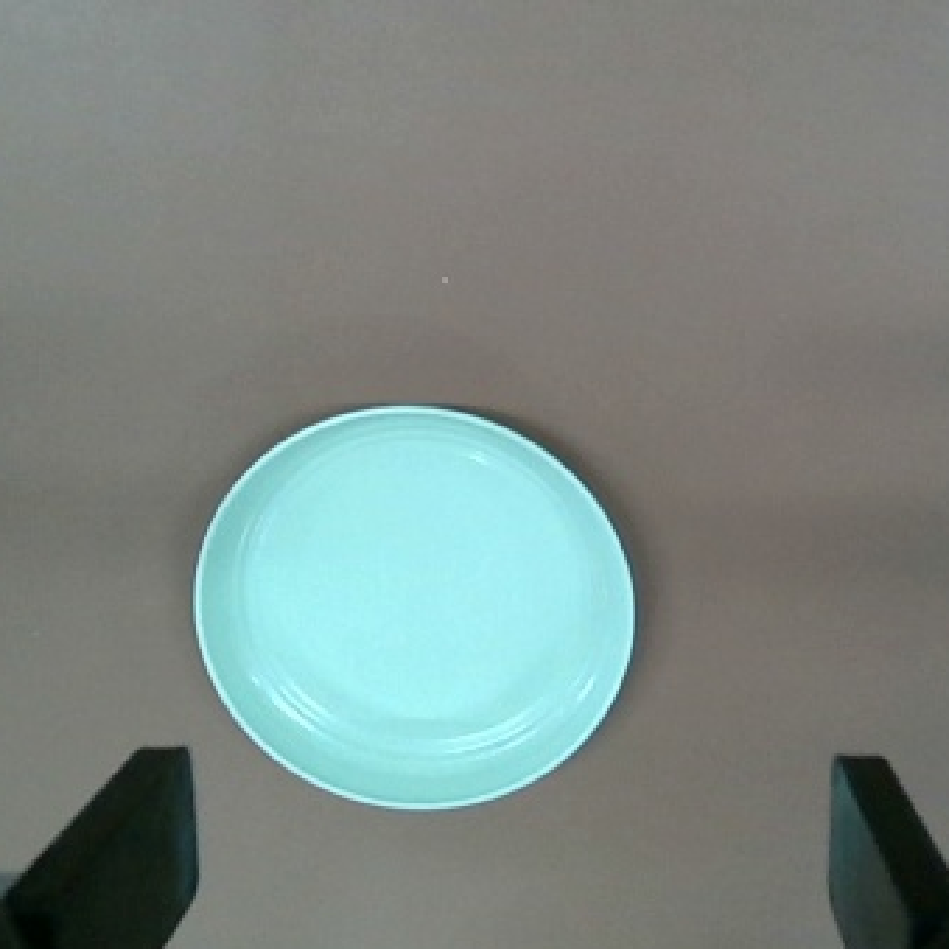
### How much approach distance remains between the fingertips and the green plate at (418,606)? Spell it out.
Thirty-four centimetres

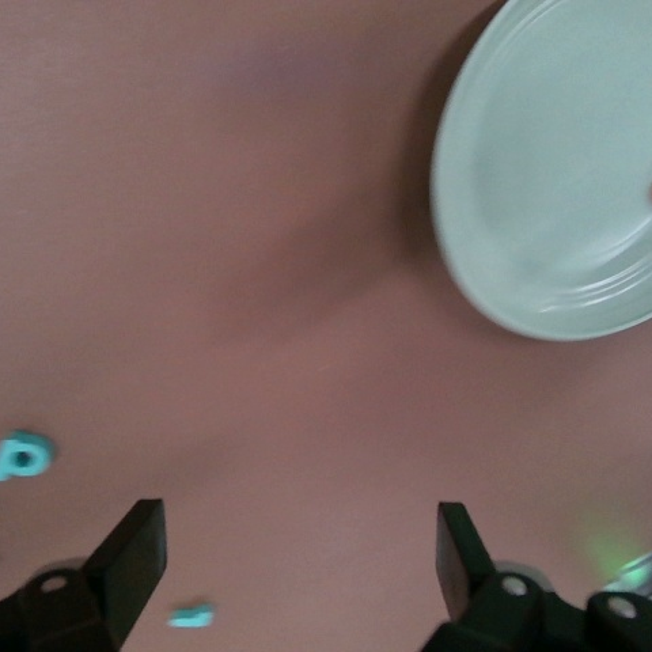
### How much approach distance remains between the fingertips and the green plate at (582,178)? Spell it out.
Thirteen centimetres

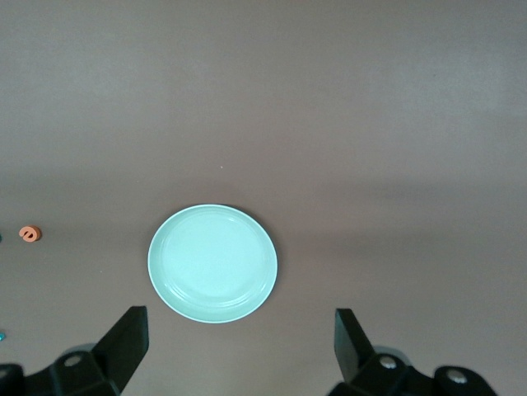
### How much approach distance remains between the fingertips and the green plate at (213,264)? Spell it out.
Thirty-four centimetres

